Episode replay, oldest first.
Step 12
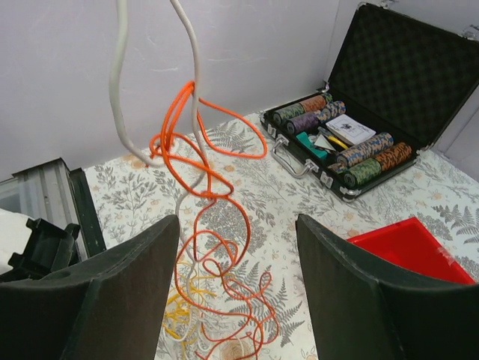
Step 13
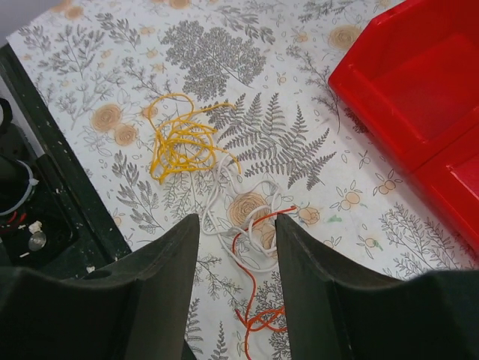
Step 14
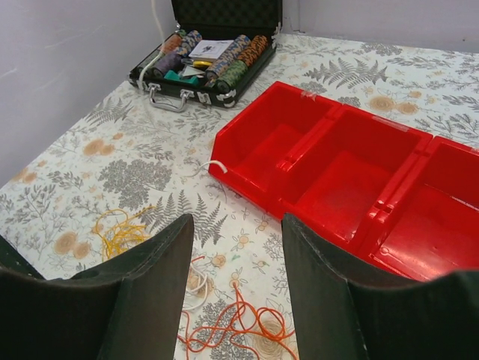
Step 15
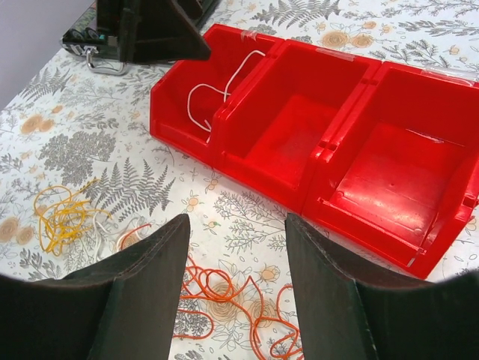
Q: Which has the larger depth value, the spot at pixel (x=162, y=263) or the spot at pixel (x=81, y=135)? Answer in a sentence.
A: Of the spot at pixel (x=162, y=263) and the spot at pixel (x=81, y=135), the one farther from the camera is the spot at pixel (x=81, y=135).
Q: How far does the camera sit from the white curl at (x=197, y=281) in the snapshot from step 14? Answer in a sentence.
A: The camera is separated from the white curl at (x=197, y=281) in the snapshot from step 14 by 0.385 metres.
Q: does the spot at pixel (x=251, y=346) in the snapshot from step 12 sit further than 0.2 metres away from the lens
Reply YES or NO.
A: YES
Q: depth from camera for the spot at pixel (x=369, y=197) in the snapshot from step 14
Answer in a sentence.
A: The range from the camera to the spot at pixel (x=369, y=197) in the snapshot from step 14 is 0.398 metres.
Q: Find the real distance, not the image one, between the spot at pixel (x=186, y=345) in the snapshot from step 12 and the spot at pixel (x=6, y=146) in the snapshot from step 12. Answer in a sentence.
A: The straight-line distance between the spot at pixel (x=186, y=345) in the snapshot from step 12 and the spot at pixel (x=6, y=146) in the snapshot from step 12 is 0.508 metres.
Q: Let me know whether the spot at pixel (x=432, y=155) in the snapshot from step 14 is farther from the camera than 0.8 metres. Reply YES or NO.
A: NO
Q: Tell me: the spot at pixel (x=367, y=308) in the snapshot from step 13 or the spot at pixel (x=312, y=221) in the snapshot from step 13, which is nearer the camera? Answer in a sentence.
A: In the comparison between the spot at pixel (x=367, y=308) in the snapshot from step 13 and the spot at pixel (x=312, y=221) in the snapshot from step 13, the closer to the camera is the spot at pixel (x=367, y=308) in the snapshot from step 13.
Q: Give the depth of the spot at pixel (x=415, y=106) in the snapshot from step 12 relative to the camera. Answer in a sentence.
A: The z-distance from the camera to the spot at pixel (x=415, y=106) in the snapshot from step 12 is 0.608 metres.
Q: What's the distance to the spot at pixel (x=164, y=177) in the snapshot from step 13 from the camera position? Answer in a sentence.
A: In camera coordinates, the spot at pixel (x=164, y=177) in the snapshot from step 13 has a depth of 0.313 metres.
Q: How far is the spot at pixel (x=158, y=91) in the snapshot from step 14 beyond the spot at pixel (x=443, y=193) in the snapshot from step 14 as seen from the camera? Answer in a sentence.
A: The difference in camera distance, the spot at pixel (x=158, y=91) in the snapshot from step 14 minus the spot at pixel (x=443, y=193) in the snapshot from step 14, is 0.271 metres.
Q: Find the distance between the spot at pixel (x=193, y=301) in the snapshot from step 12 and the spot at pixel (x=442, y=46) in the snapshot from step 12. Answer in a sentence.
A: The vector from the spot at pixel (x=193, y=301) in the snapshot from step 12 to the spot at pixel (x=442, y=46) in the snapshot from step 12 has a length of 0.628 metres.
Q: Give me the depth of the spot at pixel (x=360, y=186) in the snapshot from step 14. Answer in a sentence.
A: The distance from the camera to the spot at pixel (x=360, y=186) in the snapshot from step 14 is 0.412 metres.
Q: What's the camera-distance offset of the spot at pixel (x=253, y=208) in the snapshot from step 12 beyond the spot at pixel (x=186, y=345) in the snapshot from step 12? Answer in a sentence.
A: The depth of the spot at pixel (x=253, y=208) in the snapshot from step 12 exceeds that of the spot at pixel (x=186, y=345) in the snapshot from step 12 by 0.159 metres.
